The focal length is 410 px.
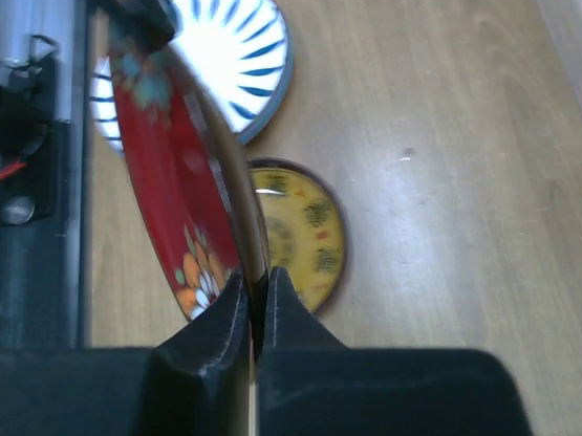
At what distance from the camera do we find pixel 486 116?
0.332 meters

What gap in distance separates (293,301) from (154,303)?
0.280 metres

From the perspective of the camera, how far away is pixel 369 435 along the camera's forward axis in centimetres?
3.0

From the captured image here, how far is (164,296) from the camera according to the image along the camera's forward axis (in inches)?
13.99

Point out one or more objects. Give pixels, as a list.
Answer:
- plate [156, 169]

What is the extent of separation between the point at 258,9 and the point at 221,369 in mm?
398

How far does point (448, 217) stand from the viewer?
31.7 cm

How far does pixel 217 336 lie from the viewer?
85mm

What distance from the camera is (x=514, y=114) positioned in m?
0.327

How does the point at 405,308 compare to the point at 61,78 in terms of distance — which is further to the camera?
the point at 61,78

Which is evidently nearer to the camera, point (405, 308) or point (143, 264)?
point (405, 308)

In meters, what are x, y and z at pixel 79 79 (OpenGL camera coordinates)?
(-0.242, 0.159, -0.461)

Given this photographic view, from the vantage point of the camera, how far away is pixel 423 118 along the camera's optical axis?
345 millimetres

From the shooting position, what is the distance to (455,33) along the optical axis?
36.0 centimetres

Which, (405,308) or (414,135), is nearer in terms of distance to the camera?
(405,308)

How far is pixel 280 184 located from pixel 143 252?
14.2cm

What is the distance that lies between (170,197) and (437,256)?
0.207 m

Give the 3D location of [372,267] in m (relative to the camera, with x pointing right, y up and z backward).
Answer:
(0.063, -0.038, -0.319)
